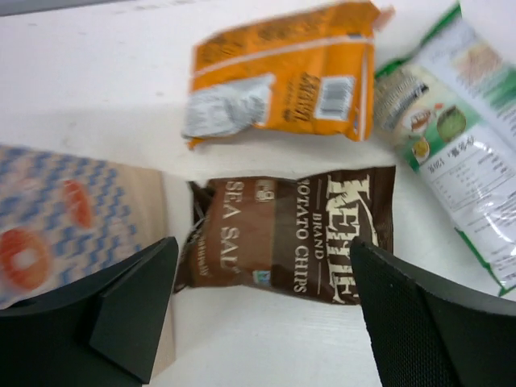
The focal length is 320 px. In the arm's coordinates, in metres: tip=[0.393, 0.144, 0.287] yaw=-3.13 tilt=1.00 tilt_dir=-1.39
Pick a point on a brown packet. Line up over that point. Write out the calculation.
Brown packet: pixel (275, 234)
Spot straight below the gripper: (313, 233)
Offset right in the picture ≈ -0.042 m
Offset up in the picture ≈ 0.000 m
Picture right, in the arm's axes = (cos(yaw), sin(yaw)) = (cos(-3.13), sin(-3.13)) = (-1.000, -0.012)
Picture up, in the arm's axes = (-sin(yaw), cos(yaw)) = (0.012, -1.000)
Move = offset right × picture right + offset up × picture up = -0.042 × (-1.000, -0.012) + 0.000 × (0.012, -1.000) = (0.042, 0.001) m
New position = tip + move = (0.393, 0.144) + (0.042, 0.001) = (0.435, 0.145) m
Distance to move = √(0.042² + 0.001²) = 0.042 m
Lined up to begin with (within 0.02 m)? 0.042 ≥ 0.02, so no
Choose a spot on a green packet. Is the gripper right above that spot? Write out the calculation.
Green packet: pixel (445, 98)
Spot straight below the gripper: (313, 233)
Offset right in the picture ≈ 0.135 m
Offset up in the picture ≈ 0.129 m
Picture right, in the arm's axes = (cos(yaw), sin(yaw)) = (cos(-3.13), sin(-3.13)) = (-1.000, -0.012)
Picture up, in the arm's axes = (-sin(yaw), cos(yaw)) = (0.012, -1.000)
Move = offset right × picture right + offset up × picture up = 0.135 × (-1.000, -0.012) + 0.129 × (0.012, -1.000) = (-0.133, -0.131) m
New position = tip + move = (0.393, 0.144) + (-0.133, -0.131) = (0.260, 0.013) m
Distance to move = √((-0.133)² + (-0.131)²) = 0.187 m
Lined up (within 0.02 m)? 0.187 ≥ 0.02, so no
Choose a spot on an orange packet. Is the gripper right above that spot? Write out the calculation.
Orange packet: pixel (293, 72)
Spot straight below the gripper: (313, 233)
Offset right in the picture ≈ -0.011 m
Offset up in the picture ≈ 0.166 m
Picture right, in the arm's axes = (cos(yaw), sin(yaw)) = (cos(-3.13), sin(-3.13)) = (-1.000, -0.012)
Picture up, in the arm's axes = (-sin(yaw), cos(yaw)) = (0.012, -1.000)
Move = offset right × picture right + offset up × picture up = -0.011 × (-1.000, -0.012) + 0.166 × (0.012, -1.000) = (0.013, -0.166) m
New position = tip + move = (0.393, 0.144) + (0.013, -0.166) = (0.406, -0.022) m
Distance to move = √(0.013² + (-0.166)²) = 0.167 m
Lined up (within 0.02 m)? 0.167 ≥ 0.02, so no
